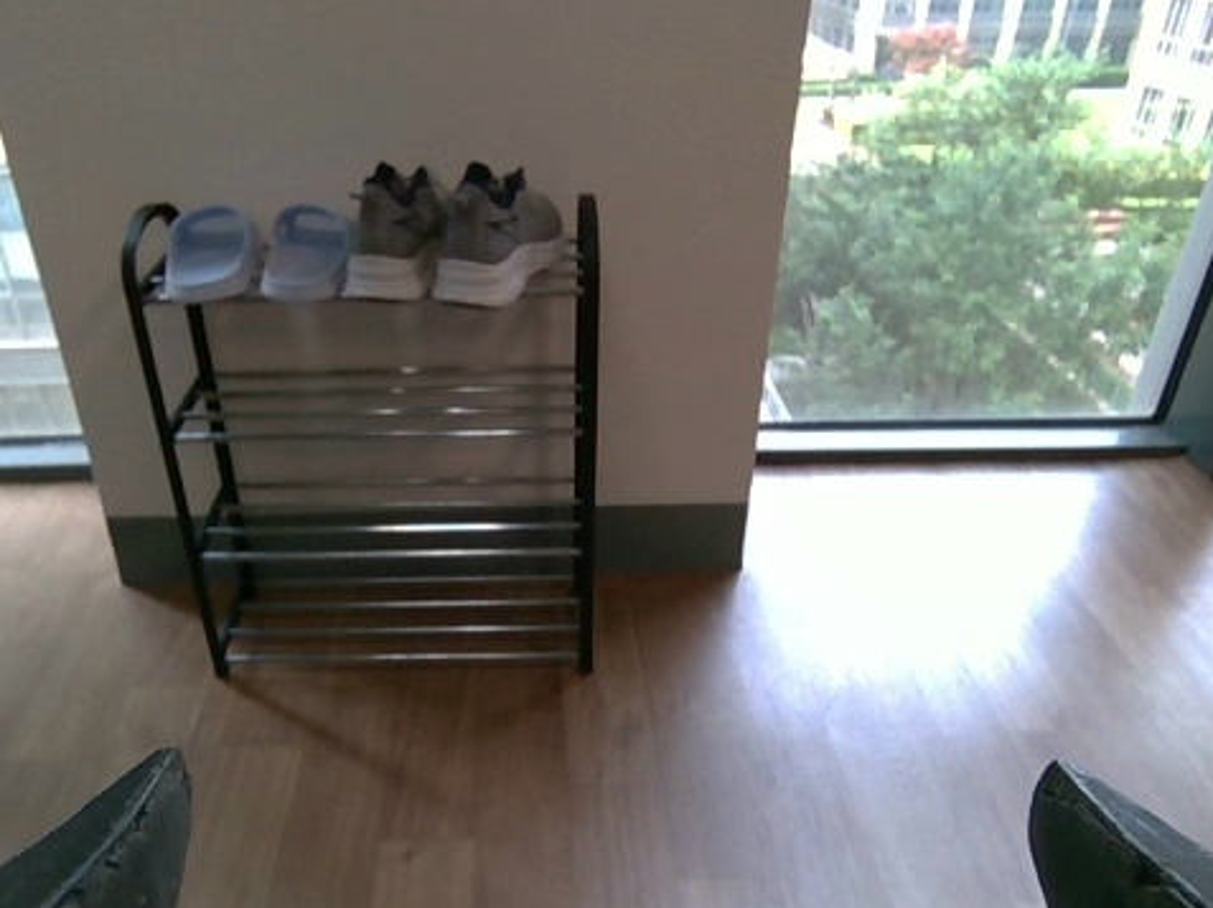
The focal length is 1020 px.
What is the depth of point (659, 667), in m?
1.288
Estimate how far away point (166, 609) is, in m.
1.411
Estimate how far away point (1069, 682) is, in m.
1.267
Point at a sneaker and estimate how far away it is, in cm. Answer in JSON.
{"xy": [504, 235], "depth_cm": 106.7}
